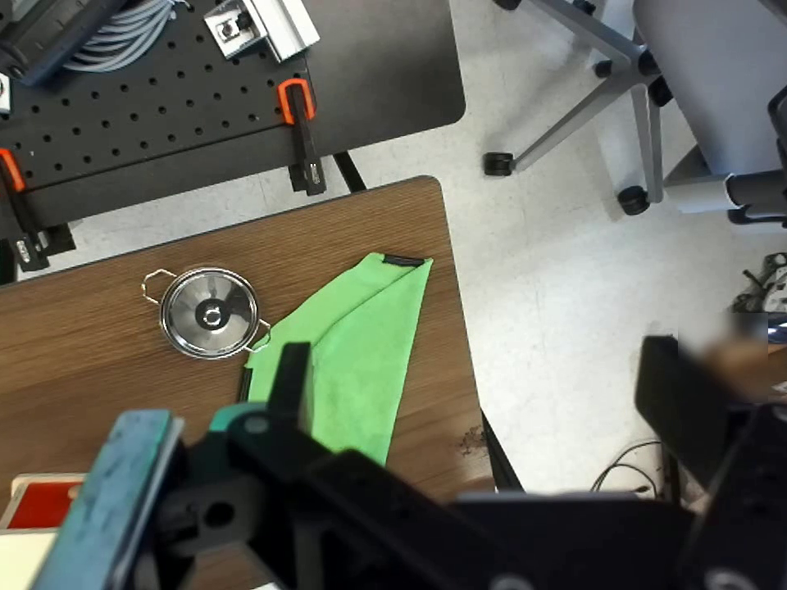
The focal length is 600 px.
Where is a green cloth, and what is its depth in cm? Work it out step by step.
Location: (356, 318)
Opposite edges: (271, 330), (407, 362)
Apparent size = √((407 - 271)² + (362 - 330)²) = 140 px
Real size ≈ 16.3 cm
Distance from the camera = focal length × real size / apparent size = 600 × 16.3 / 140 = 69.9 cm
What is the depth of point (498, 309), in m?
1.478
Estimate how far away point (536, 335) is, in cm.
151.9
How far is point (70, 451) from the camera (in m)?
0.660
